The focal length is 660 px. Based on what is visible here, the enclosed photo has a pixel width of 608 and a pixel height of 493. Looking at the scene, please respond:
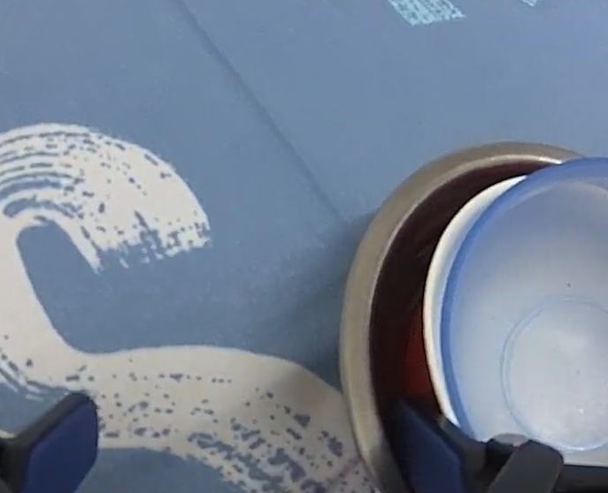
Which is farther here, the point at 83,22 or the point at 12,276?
the point at 83,22

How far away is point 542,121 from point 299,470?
0.187 m

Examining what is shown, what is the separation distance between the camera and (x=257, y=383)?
0.626ft

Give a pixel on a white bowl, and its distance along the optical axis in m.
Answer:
(438, 291), 0.151 m

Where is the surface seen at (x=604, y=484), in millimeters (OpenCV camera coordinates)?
(48, 37, 91)

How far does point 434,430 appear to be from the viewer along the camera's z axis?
0.411ft

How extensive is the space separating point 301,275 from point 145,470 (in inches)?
3.10

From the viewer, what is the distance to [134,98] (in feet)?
0.763

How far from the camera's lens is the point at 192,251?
207 millimetres

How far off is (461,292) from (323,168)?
92mm

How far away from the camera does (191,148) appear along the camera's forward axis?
227mm

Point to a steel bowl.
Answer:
(373,279)

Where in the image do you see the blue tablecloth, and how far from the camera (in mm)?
(106, 13), 252 mm

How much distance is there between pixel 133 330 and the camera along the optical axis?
0.190m

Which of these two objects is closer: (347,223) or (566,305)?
(566,305)

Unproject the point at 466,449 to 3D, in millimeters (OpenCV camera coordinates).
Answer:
(29, 36, 111)

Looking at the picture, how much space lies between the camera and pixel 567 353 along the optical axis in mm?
169

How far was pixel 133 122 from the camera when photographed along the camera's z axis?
22.7cm

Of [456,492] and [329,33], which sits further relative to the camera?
[329,33]

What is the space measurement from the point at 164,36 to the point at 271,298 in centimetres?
11.9
